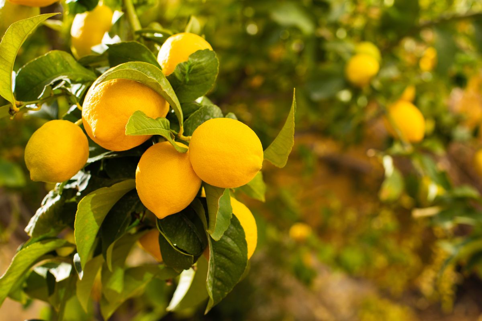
Do you know how wide the cluster of lemon at <162, 159> is in centimeters?
19.3 cm
How wide is the ripe lemon at <118, 112>, so I know how far to open the claw in centimeters?
7.1 cm
Please, the length of the green leaf at <225, 262> in centimeters?
9.1 cm
Judging from the image, how far is the green leaf at <225, 262> from the ripe lemon at <118, 112> in centimeters?
16.7 cm
Find the depth of the green leaf at <225, 262>. [centimeters]
49.3 cm
